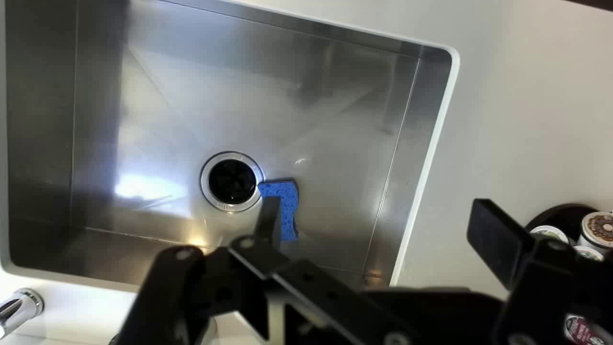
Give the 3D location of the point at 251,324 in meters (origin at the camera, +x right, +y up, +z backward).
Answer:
(-0.018, -0.047, -0.110)

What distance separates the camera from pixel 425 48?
479mm

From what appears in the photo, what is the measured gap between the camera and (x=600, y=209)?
1.619 ft

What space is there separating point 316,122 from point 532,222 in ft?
1.173

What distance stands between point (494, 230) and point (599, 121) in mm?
454

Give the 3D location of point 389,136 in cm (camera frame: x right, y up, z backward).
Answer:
(13.9, 6.4, -61.1)

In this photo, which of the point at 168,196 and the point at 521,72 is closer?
the point at 521,72

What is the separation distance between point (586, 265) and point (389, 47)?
47.6cm

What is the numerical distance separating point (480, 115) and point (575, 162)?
0.500 feet

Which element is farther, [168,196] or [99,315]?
[168,196]

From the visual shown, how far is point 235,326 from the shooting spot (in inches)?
21.32

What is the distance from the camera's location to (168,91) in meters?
0.583

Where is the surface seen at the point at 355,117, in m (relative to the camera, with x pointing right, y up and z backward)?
(0.079, 0.096, -0.601)

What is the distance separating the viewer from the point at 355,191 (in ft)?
2.156

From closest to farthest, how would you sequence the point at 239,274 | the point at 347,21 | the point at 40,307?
the point at 239,274 < the point at 347,21 < the point at 40,307

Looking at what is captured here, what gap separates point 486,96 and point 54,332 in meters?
0.739

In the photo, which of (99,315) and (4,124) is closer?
(4,124)

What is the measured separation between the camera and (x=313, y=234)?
0.681m

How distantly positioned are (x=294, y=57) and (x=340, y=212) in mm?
294

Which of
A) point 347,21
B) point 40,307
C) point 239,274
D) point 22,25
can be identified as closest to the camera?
point 239,274

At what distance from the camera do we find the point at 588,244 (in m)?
0.410

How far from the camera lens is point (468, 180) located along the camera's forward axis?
1.572ft

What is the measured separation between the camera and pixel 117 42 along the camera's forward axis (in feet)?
1.799
